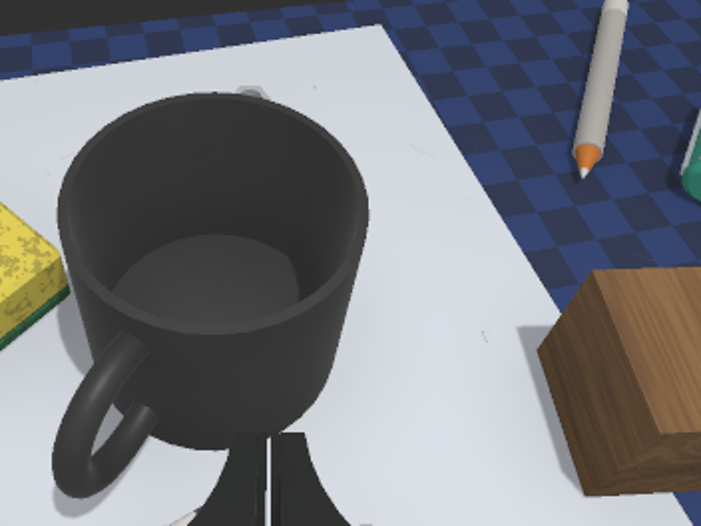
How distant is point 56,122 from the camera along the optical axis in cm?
32.7

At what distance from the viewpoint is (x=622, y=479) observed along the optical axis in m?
0.252

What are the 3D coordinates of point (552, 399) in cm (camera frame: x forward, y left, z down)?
(28.4, -7.2, 4.9)

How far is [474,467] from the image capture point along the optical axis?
265 mm

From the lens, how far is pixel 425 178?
33.8 centimetres

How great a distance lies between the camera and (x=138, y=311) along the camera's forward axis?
190 mm

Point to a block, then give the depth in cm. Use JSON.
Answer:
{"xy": [678, 381], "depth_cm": 23.1}

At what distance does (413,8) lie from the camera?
41.3cm

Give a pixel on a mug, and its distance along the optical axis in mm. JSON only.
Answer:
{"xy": [204, 254], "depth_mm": 293}

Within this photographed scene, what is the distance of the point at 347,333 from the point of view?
0.287 m

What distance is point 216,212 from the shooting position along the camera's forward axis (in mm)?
287

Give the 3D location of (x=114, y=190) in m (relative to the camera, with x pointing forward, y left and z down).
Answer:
(0.244, 0.080, -0.025)

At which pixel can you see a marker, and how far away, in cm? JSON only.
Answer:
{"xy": [600, 84], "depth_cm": 37.4}

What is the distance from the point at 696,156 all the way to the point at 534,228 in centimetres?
8.1
